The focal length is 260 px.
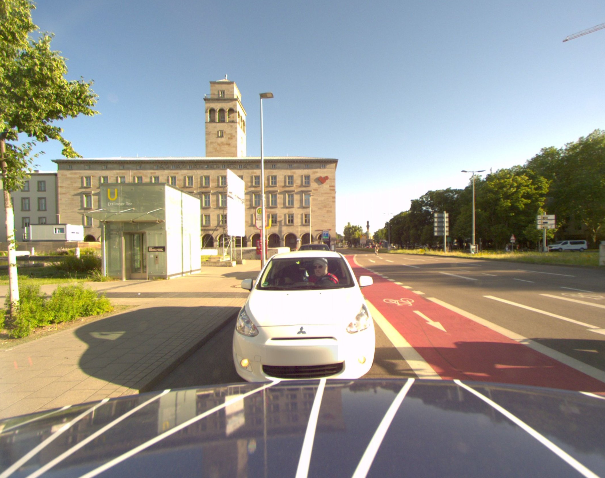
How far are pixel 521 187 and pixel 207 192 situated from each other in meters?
64.7

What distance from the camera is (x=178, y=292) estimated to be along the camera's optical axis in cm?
926

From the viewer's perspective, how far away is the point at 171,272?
12.3 metres

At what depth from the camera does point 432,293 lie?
26.7 feet

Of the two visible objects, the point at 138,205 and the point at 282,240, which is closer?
the point at 138,205

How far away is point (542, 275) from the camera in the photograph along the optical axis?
10.8 metres

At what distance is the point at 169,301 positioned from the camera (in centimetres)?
781

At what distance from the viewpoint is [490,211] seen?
51.2 metres

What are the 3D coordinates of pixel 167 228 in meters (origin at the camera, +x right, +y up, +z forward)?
(-5.85, 0.44, 11.98)

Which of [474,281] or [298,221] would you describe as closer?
[474,281]

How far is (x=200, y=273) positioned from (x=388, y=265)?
13.0 metres

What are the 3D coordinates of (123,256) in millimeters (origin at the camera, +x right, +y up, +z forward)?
(-7762, -774, 12142)

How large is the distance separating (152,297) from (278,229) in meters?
48.3

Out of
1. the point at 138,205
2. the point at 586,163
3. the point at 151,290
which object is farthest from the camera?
the point at 586,163

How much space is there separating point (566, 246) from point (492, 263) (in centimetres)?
3947

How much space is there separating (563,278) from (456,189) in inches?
2865

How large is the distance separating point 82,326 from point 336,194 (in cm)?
5311

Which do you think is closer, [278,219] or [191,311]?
[191,311]

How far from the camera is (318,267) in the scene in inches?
159

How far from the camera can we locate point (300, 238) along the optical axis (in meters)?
55.8

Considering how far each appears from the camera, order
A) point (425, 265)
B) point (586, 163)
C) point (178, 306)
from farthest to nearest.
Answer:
1. point (586, 163)
2. point (425, 265)
3. point (178, 306)

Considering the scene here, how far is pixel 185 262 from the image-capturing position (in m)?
13.5

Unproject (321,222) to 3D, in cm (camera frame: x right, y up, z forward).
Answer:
(437, 345, 5608)
